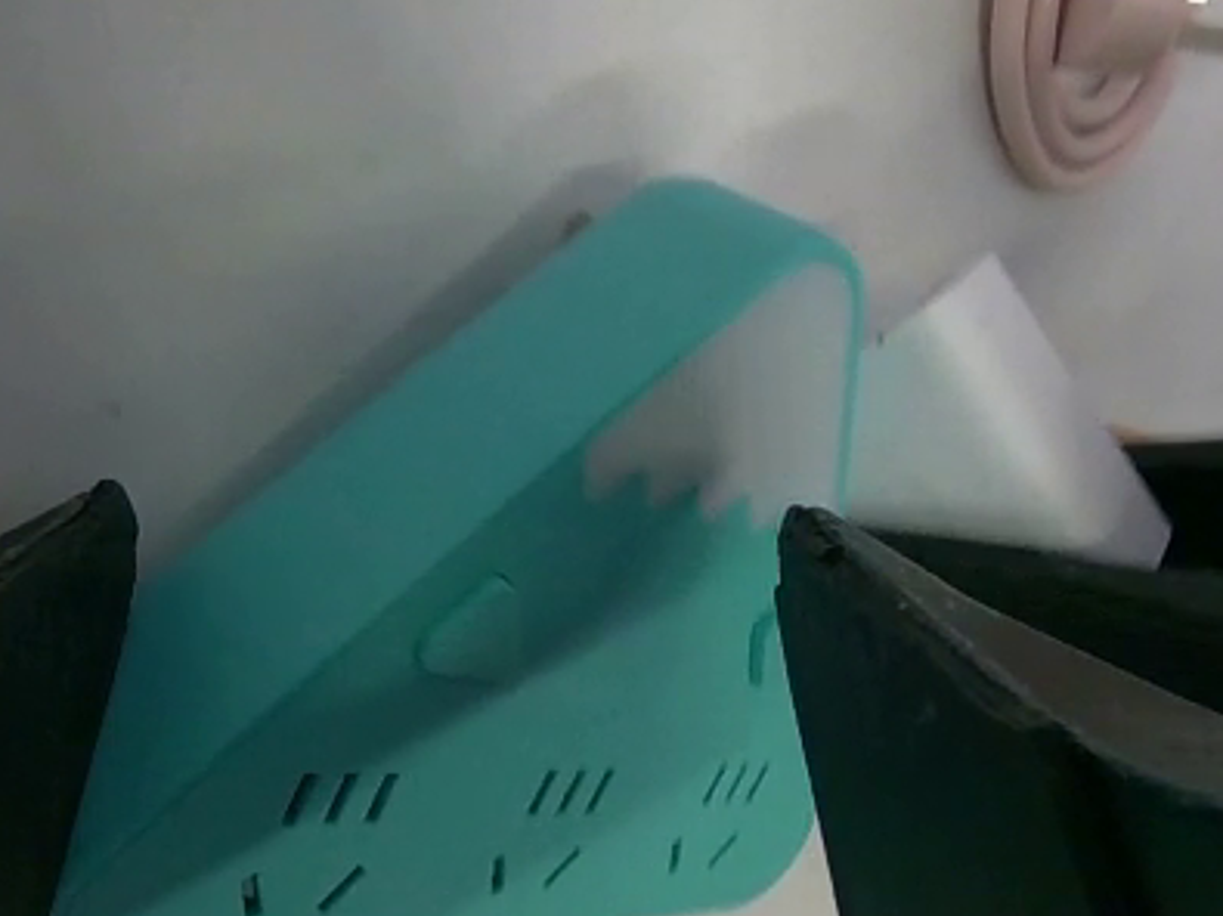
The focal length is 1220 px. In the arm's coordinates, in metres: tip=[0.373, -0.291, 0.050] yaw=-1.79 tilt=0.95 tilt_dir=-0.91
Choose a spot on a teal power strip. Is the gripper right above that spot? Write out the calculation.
Teal power strip: at (453, 700)
Going straight down, the gripper lands at: (452, 526)
Error right in the picture ≈ 0.000 m
Error up in the picture ≈ -0.024 m
Picture right, in the arm's axes = (cos(yaw), sin(yaw)) = (cos(-1.79), sin(-1.79)) = (-0.217, -0.976)
Picture up, in the arm's axes = (-sin(yaw), cos(yaw)) = (0.976, -0.217)
Move = error right * picture right + error up * picture up = 0.000 * (-0.217, -0.976) + (-0.024) * (0.976, -0.217) = (-0.023, 0.005) m
Target = tip + move = (0.373, -0.291) + (-0.023, 0.005) = (0.350, -0.286) m
Distance to move = sqrt((-0.023)^2 + 0.005^2) = 0.024 m
Lined up (within 0.02 m)? 0.024 >= 0.02, so no
